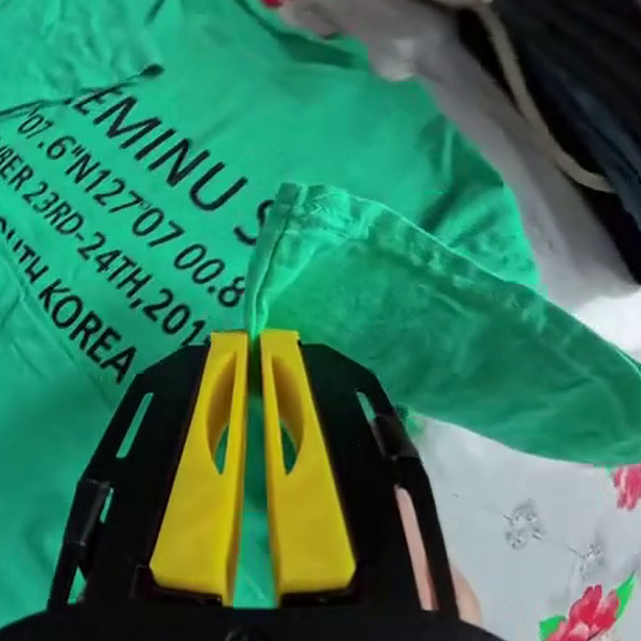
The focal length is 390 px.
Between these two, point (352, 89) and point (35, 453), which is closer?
point (35, 453)

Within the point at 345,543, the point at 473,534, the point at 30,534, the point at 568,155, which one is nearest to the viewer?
the point at 345,543

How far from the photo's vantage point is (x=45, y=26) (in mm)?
246

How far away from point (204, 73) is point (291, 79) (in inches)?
2.86

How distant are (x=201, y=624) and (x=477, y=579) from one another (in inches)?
11.02

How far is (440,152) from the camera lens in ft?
1.07

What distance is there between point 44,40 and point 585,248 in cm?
56.3

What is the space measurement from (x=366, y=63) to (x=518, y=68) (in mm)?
204

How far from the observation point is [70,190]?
0.22m

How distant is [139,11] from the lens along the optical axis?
0.28 m

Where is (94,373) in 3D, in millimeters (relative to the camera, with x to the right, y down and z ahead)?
(-129, 30, 200)

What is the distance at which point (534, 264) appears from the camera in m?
0.33

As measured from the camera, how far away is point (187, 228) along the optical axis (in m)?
0.24

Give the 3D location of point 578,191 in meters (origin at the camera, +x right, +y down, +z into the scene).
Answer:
(0.304, -0.147, 0.404)

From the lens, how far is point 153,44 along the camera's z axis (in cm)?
27.3

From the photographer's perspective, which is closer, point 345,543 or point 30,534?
point 345,543

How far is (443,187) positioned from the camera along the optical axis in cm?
31.6

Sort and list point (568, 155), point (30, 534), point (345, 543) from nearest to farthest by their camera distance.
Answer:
point (345, 543), point (30, 534), point (568, 155)

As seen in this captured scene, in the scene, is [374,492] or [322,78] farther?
[322,78]

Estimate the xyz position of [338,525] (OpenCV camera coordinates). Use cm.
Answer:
(0.4, 3.6, 6.6)

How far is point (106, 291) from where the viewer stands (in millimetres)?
214

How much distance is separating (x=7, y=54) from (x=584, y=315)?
582mm

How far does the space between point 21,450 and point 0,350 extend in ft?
0.20
